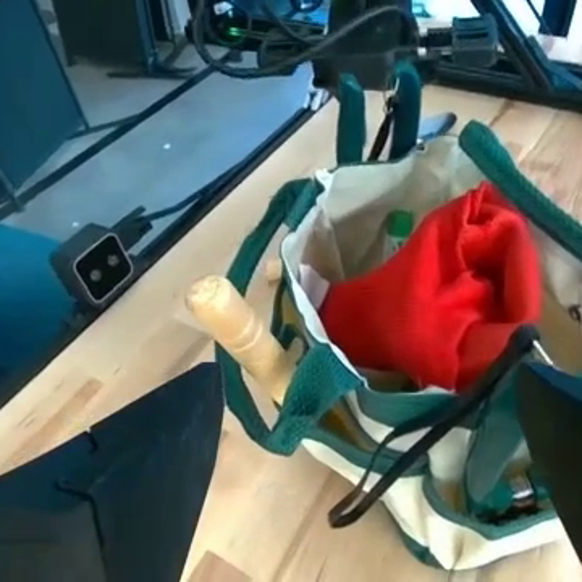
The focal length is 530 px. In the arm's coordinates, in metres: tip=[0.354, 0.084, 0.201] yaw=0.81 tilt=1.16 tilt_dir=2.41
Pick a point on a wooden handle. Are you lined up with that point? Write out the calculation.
Wooden handle: pixel (231, 325)
Going straight down, the gripper lands: below the picture
Offset right in the picture ≈ -0.046 m
Offset up in the picture ≈ 0.054 m
Picture right, in the arm's axes = (cos(yaw), sin(yaw)) = (cos(0.81), sin(0.81)) = (0.689, 0.724)
Picture up, in the arm's axes = (-sin(yaw), cos(yaw)) = (-0.724, 0.689)
Move = offset right × picture right + offset up × picture up = -0.046 × (0.689, 0.724) + 0.054 × (-0.724, 0.689) = (-0.071, 0.004) m
New position = tip + move = (0.354, 0.084) + (-0.071, 0.004) = (0.283, 0.088) m
Length of the move = √((-0.071)² + 0.004²) = 0.071 m
Lined up (within 0.02 m)? 0.071 ≥ 0.02, so no
